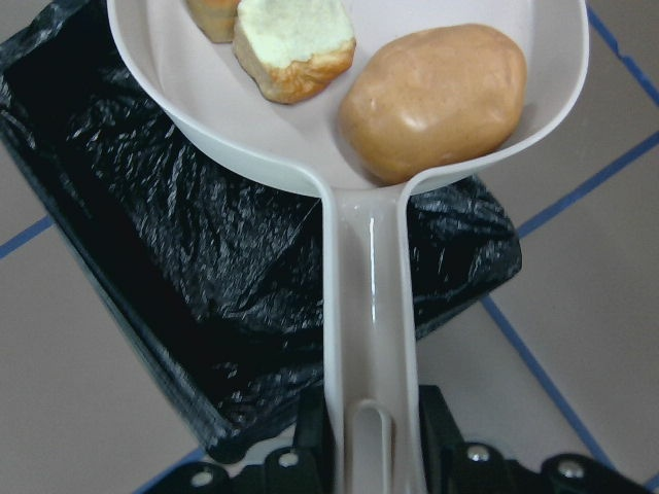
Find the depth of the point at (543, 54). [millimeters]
Roughly 245 mm.

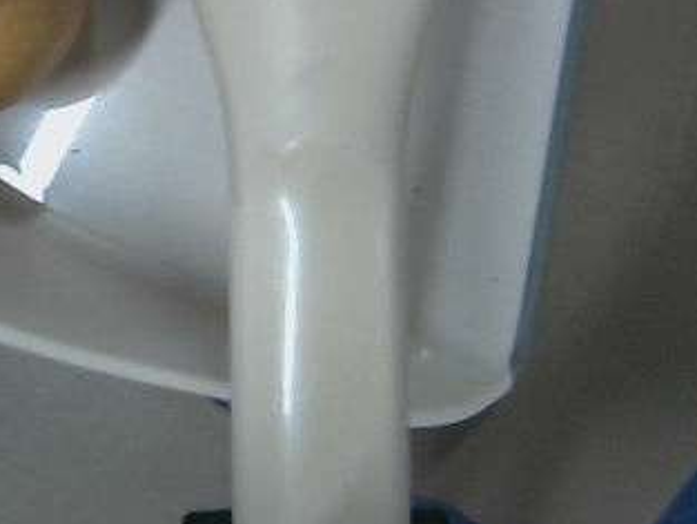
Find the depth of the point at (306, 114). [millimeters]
Roughly 131 mm.

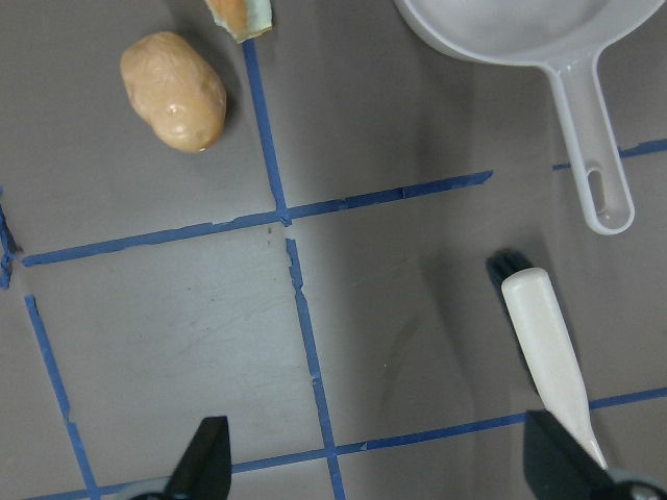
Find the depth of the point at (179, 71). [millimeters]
Roughly 345 mm.

